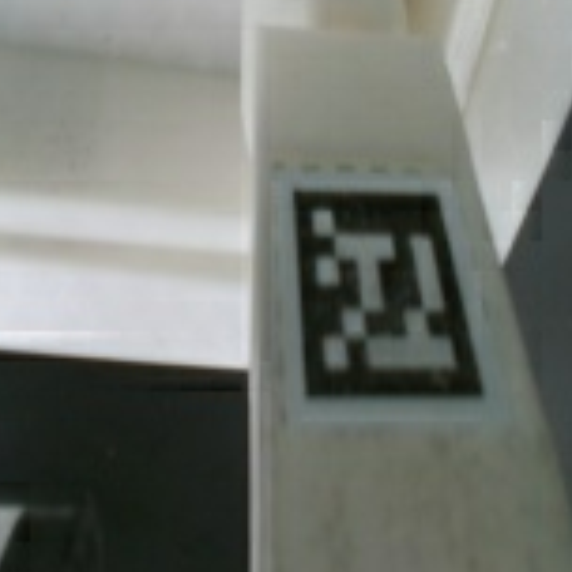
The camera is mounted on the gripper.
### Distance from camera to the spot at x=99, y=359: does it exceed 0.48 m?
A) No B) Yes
A)

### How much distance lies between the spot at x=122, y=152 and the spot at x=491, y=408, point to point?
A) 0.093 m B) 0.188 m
A)

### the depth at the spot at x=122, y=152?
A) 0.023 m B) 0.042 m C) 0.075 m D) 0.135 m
D)

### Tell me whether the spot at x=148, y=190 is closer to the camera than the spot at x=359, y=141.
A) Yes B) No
B)

